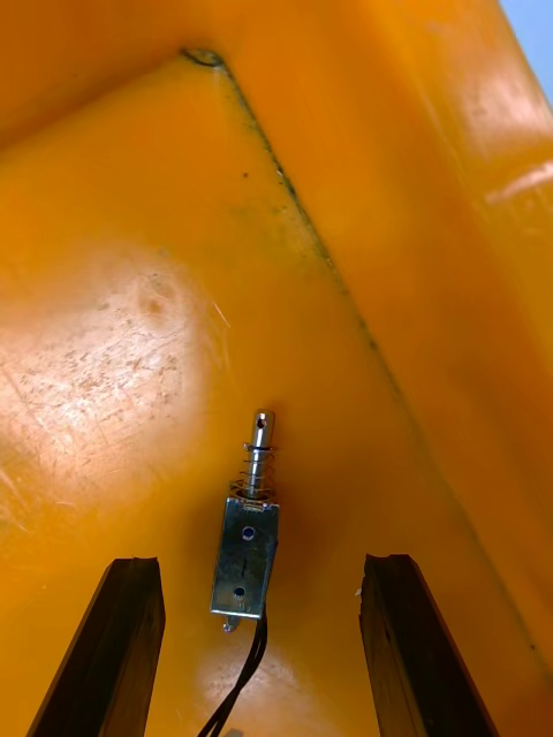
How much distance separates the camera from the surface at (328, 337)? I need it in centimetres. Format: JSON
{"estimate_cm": 12.9}
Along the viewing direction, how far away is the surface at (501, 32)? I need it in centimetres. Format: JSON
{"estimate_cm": 6.1}
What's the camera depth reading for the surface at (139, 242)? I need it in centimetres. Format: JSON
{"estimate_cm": 12.4}
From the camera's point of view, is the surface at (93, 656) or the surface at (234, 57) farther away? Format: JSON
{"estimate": "surface at (234, 57)"}
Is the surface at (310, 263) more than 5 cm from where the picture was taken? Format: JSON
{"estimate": true}
